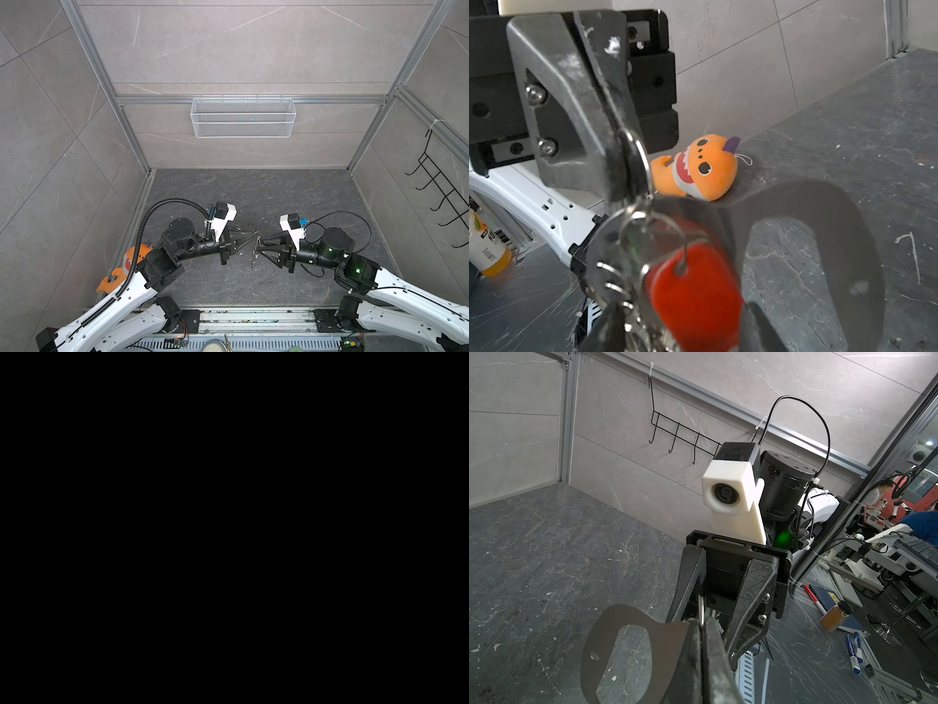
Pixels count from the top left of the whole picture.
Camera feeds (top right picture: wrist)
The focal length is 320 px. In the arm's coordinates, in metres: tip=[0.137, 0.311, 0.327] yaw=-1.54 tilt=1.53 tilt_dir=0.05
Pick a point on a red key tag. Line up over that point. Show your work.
Red key tag: pixel (693, 306)
Going straight down, the gripper lands at: (678, 315)
Gap right in the picture ≈ 0.009 m
Gap up in the picture ≈ -0.007 m (as if seen from straight overhead; perspective puts the point's pixel above the landing spot)
Picture right, in the arm's axes = (cos(yaw), sin(yaw)) = (cos(-1.54), sin(-1.54)) = (0.031, -1.000)
Picture up, in the arm's axes = (-sin(yaw), cos(yaw)) = (1.000, 0.031)
Move = gap right × picture right + gap up × picture up = 0.009 × (0.031, -1.000) + (-0.007) × (1.000, 0.031) = (-0.007, -0.009) m
New position = tip + move = (0.137, 0.311) + (-0.007, -0.009) = (0.130, 0.302) m
Length of the move = √((-0.007)² + (-0.009)²) = 0.011 m
Lined up already (within 0.02 m)? 0.011 < 0.02, so yes
